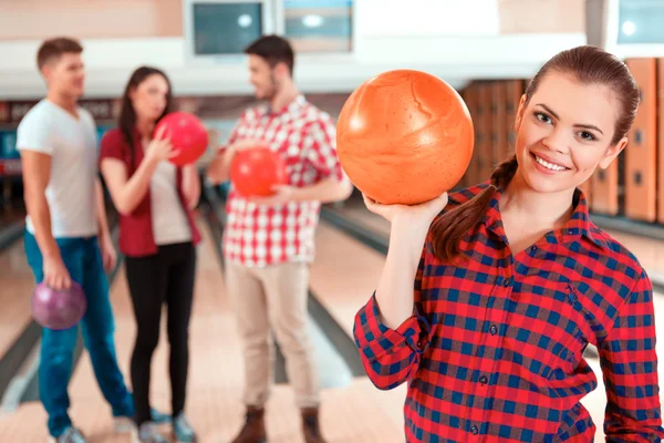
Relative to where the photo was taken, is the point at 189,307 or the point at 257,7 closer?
the point at 189,307

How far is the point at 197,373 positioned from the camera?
306cm

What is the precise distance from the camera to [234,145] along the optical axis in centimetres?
223

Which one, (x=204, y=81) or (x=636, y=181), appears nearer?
(x=204, y=81)

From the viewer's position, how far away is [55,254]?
210 centimetres

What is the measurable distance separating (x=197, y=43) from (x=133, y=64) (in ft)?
1.43

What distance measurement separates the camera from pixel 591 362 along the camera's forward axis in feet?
4.18

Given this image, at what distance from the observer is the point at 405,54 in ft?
15.8

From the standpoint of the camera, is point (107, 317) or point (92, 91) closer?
point (107, 317)

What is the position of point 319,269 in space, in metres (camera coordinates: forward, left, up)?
(5.31, 0.10, -0.36)

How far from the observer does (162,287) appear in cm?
217

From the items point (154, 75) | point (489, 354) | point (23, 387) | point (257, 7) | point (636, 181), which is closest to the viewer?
point (489, 354)

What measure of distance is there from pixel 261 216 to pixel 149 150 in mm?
396

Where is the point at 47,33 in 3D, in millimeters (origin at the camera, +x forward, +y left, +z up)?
(4234, 1715, 1129)

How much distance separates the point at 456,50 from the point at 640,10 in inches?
66.0

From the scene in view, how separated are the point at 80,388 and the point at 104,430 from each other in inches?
20.7

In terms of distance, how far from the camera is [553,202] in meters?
0.96

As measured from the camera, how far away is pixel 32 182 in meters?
2.07

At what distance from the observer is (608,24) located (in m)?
3.05

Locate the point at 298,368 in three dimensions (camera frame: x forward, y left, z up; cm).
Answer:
(224, 11, -47)

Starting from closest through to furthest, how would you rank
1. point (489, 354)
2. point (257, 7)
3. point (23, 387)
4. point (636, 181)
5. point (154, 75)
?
point (489, 354) < point (154, 75) < point (23, 387) < point (257, 7) < point (636, 181)

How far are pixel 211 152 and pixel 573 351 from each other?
739 cm

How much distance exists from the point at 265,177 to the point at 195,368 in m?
1.42
